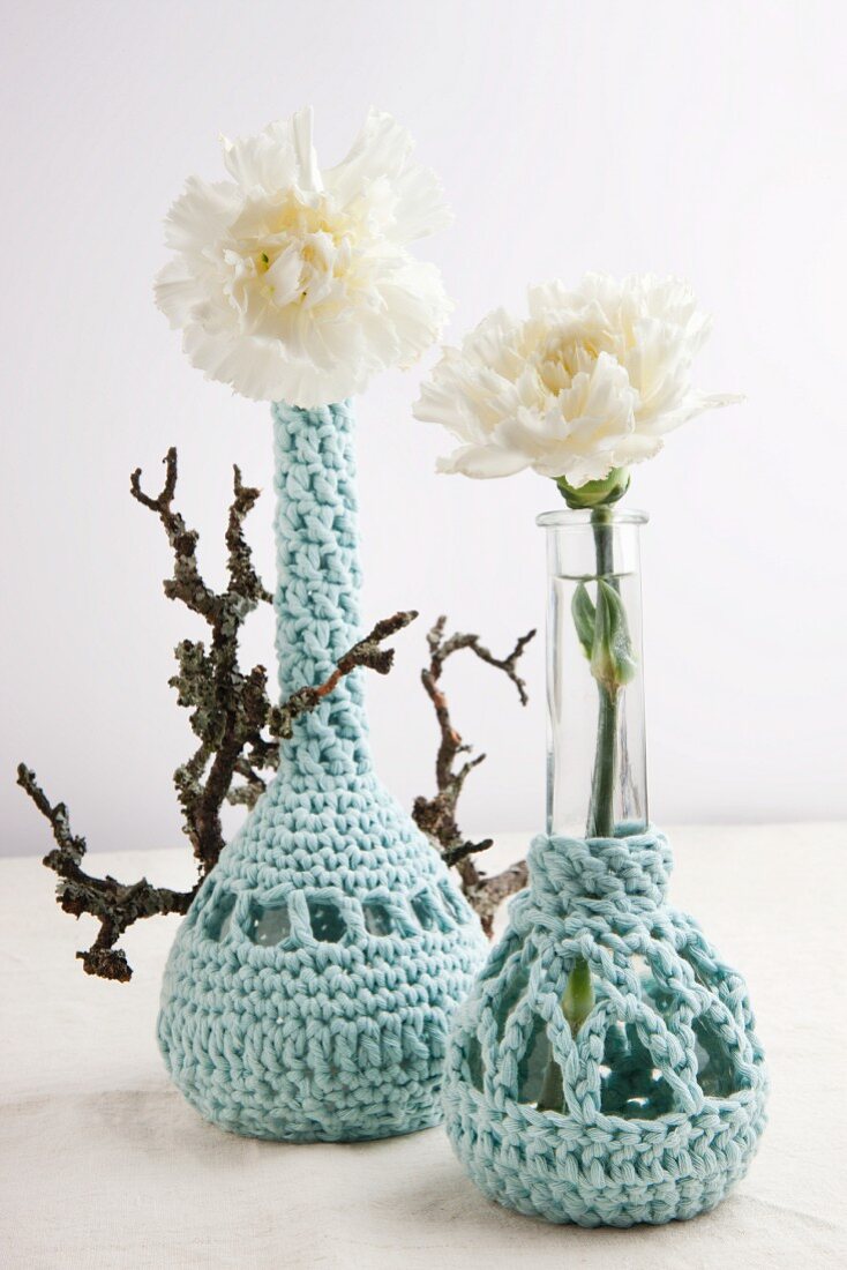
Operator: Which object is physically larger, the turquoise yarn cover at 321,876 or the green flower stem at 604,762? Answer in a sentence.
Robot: The turquoise yarn cover is physically larger.
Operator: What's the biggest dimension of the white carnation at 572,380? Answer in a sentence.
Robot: It's about 2.7in long.
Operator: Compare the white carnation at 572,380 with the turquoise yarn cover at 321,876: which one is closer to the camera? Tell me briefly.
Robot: Going with the white carnation.
